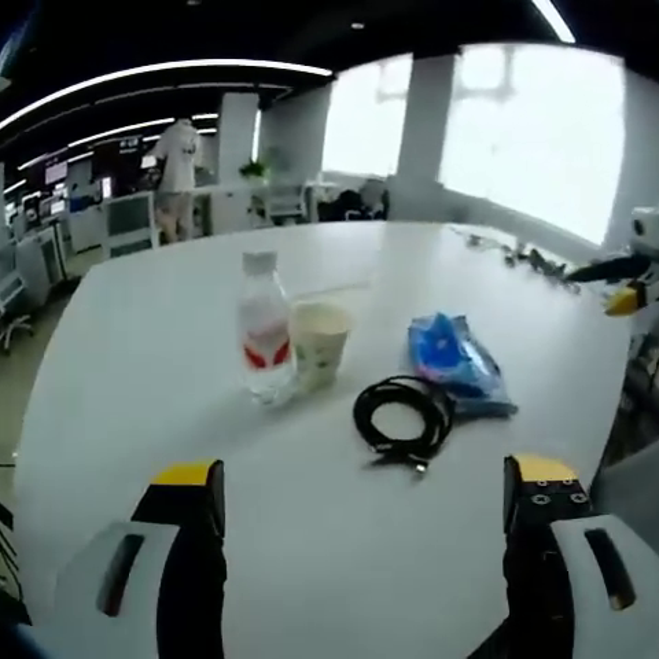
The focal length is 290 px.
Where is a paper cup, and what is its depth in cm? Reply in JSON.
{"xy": [319, 323], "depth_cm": 35.0}
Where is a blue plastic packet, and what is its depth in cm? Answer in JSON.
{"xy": [446, 356], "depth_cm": 38.1}
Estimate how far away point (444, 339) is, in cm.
40.7
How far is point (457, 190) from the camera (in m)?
2.423
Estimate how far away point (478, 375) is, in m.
0.345
